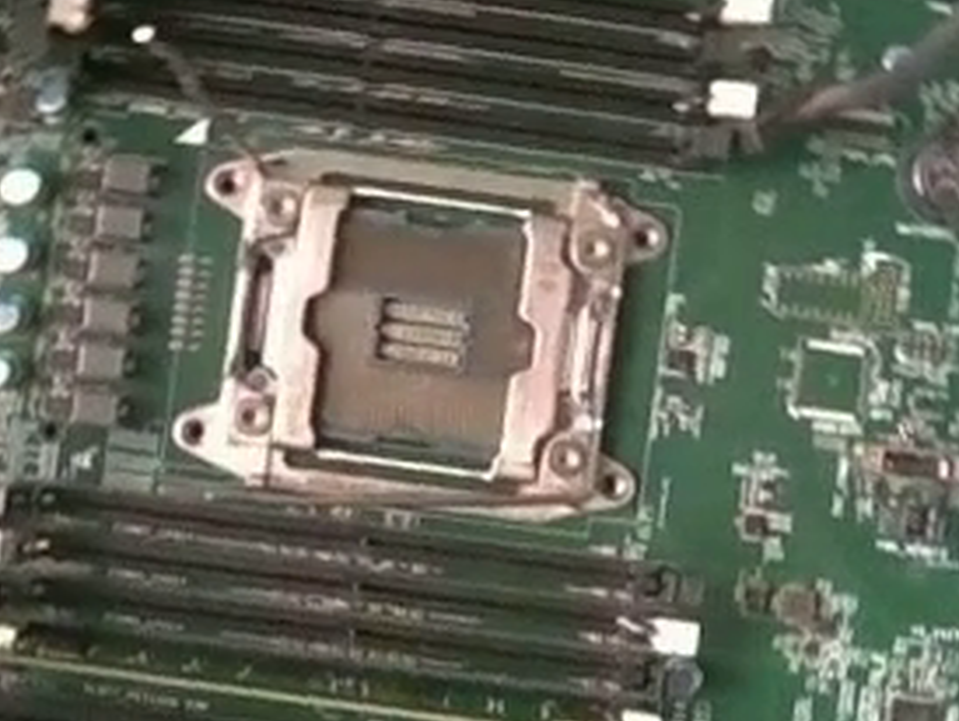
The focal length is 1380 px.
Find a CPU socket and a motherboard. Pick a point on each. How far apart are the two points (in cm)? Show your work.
CPU socket: pixel (421, 309), depth ≈ 30.8 cm
Motherboard: pixel (337, 369), depth ≈ 30.7 cm
Gap in the image plane ≈ 2.3 cm
Depth gap = 30.8 - 30.7 = 0.1 cm
Distance = √(gap in the image plane² + depth gap²) = √(2.3² + 0.1²) = 2.3 cm
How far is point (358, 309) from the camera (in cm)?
30.7
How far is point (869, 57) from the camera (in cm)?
31.1
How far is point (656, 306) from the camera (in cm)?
31.0
